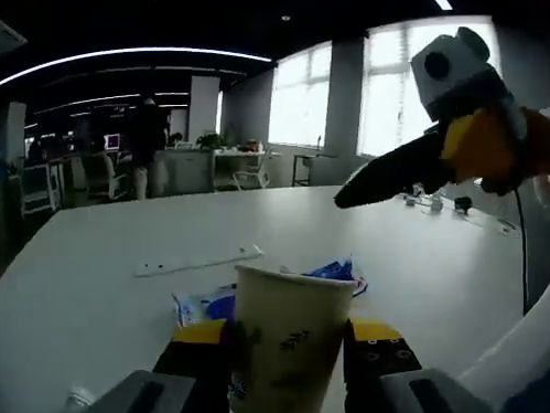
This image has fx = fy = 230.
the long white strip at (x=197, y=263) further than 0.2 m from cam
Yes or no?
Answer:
yes
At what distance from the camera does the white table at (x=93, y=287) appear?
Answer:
33.5 cm
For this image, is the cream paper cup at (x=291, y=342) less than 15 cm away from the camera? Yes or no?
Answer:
yes
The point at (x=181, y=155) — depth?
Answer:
153.4 cm
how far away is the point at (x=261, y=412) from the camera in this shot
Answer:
7.9 cm
